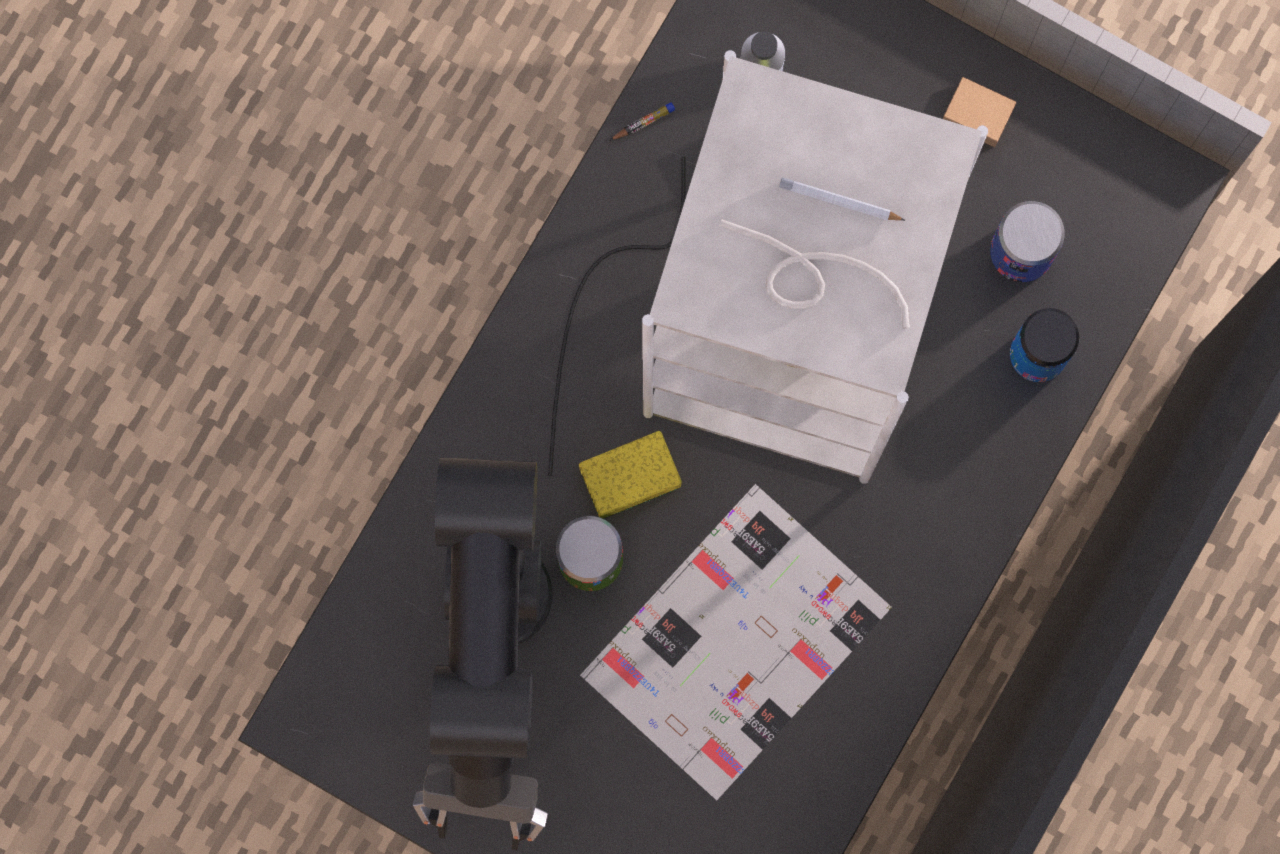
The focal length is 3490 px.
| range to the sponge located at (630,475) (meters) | 4.0 |
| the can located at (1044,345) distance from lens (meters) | 3.9 |
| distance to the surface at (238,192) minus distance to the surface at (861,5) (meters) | 0.9 |
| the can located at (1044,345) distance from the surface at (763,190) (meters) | 0.6 |
